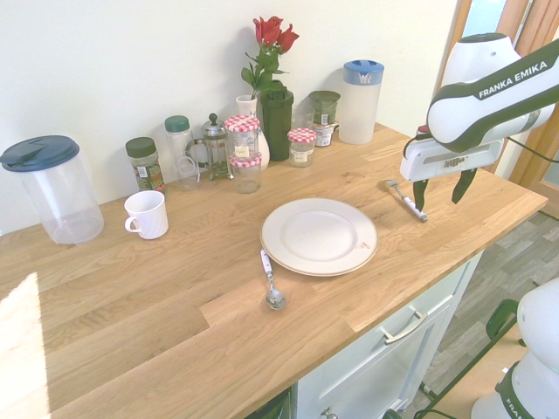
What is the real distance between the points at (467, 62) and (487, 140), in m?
0.138
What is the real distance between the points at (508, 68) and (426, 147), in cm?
23.4
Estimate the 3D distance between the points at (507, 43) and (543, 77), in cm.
18.1
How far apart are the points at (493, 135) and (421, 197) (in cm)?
24.9
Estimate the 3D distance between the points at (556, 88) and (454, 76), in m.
0.212
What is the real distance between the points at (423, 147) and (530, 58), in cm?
25.8
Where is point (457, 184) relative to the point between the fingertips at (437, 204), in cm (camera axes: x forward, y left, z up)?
-1.9, -3.5, 4.3
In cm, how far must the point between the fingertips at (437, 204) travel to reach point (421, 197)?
6.5
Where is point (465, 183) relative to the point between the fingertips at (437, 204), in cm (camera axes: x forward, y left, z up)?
-4.0, -4.0, 4.3
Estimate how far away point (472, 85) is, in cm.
44.6
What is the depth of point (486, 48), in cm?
51.1
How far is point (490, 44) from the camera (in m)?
0.508
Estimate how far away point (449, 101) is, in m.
0.476
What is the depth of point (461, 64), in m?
0.538
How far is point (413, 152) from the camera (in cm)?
63.3
